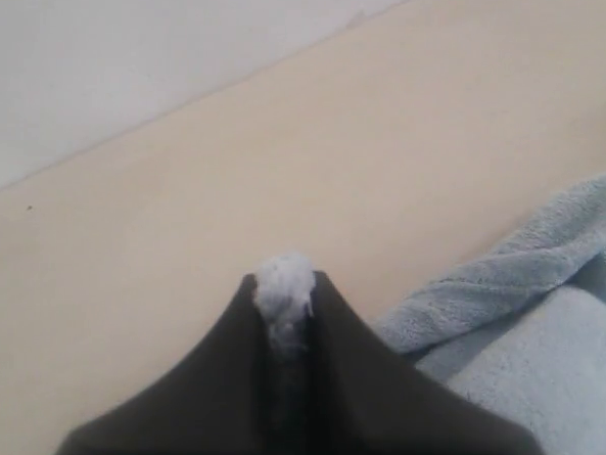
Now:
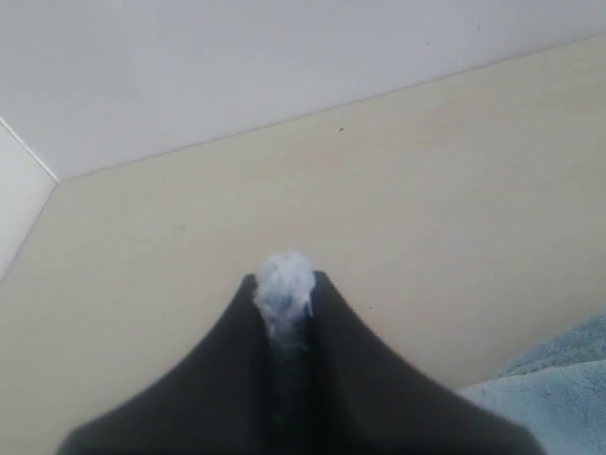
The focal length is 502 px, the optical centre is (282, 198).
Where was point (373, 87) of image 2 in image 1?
[63, 158]
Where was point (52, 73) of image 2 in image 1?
out of view
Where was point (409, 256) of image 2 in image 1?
[108, 373]
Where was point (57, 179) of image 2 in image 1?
out of view
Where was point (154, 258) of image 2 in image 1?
out of view
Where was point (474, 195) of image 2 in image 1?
[171, 279]
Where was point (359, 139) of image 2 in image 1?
[54, 226]
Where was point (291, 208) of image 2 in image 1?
out of view
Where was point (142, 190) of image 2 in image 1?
out of view
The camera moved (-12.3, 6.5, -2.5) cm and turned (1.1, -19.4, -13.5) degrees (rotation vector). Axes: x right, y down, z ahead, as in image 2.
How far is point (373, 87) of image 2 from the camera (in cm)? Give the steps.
Same point in image 1: (63, 158)
Lens distortion: small
With the camera's turn undone = (63, 158) rotated by (-1.1, 19.4, 13.5) degrees = (257, 143)
Disparity in x = 257 - 373 = -116 px
Pixels from centre = 257 - 282 = -25 px
Depth = (focal length * move right - pixels from centre * move ahead) / disparity = (502 * (-12.3) - (-25) * (-2.5)) / (-116) = (-6174.6 - 62.5) / (-116) = -6237.1 / (-116) = 53.8 cm
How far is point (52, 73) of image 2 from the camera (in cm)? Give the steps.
Same point in image 1: out of view, so can't triangulate
Depth by eye ≈ 53.7 cm
